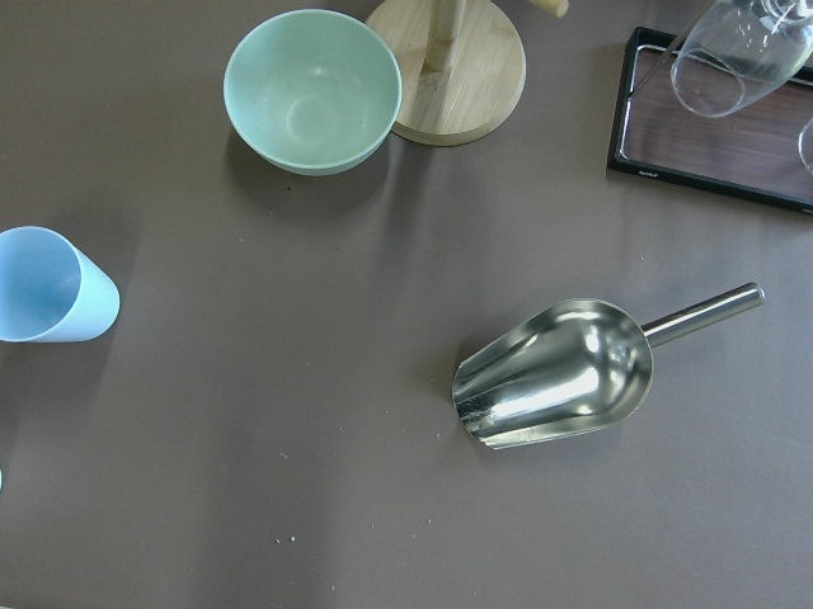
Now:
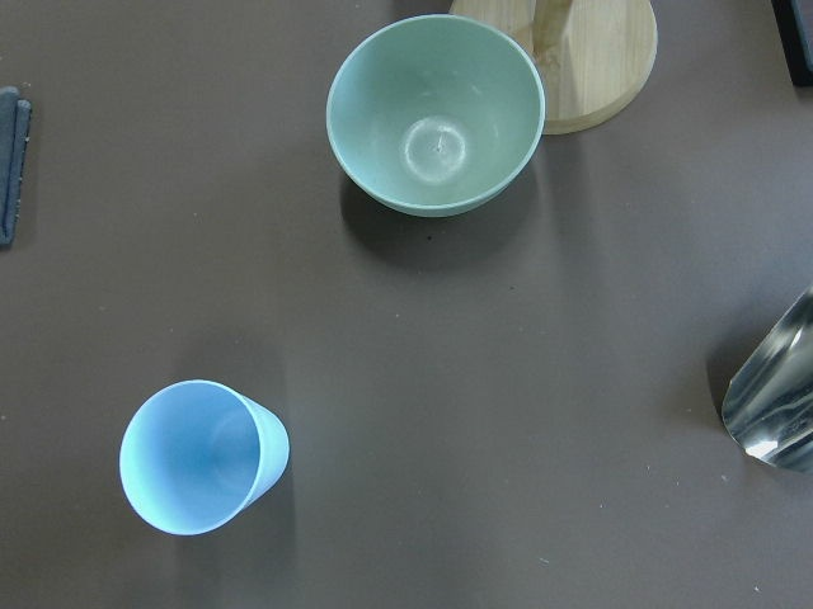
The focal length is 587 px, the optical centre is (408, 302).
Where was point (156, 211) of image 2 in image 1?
[76, 92]
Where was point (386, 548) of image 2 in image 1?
[167, 411]
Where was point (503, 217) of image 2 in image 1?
[351, 192]
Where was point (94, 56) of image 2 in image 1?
out of view
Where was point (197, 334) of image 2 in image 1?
[75, 202]
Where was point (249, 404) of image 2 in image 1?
[85, 262]
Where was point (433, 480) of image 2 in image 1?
[222, 372]
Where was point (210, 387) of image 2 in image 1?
[56, 238]
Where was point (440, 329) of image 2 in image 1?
[270, 261]
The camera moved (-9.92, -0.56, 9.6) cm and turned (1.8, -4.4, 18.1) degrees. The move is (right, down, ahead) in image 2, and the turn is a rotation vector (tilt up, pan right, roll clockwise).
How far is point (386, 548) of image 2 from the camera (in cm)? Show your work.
Same point in image 1: (167, 411)
Lens distortion: small
Without the rotation = (167, 411) rotated by (-1.8, 4.4, -18.1) degrees = (263, 488)
Disparity in x = 263 - 386 = -123 px
Pixels from centre = 263 - 408 = -145 px
Depth = (focal length * move right - pixels from centre * move ahead) / disparity = (587 * (-9.92) - (-145) * 9.6) / (-123) = (-5823.04 - (-1392)) / (-123) = -4431.04 / (-123) = 36.0 cm
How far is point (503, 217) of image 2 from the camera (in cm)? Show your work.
Same point in image 1: (351, 192)
Lens distortion: small
Without the rotation = (351, 192) rotated by (-1.8, 4.4, -18.1) degrees = (368, 227)
Disparity in x = 368 - 503 = -135 px
Pixels from centre = 368 - 408 = -40 px
Depth = (focal length * move right - pixels from centre * move ahead) / disparity = (587 * (-9.92) - (-40) * 9.6) / (-135) = (-5823.04 - (-384)) / (-135) = -5439.04 / (-135) = 40.3 cm
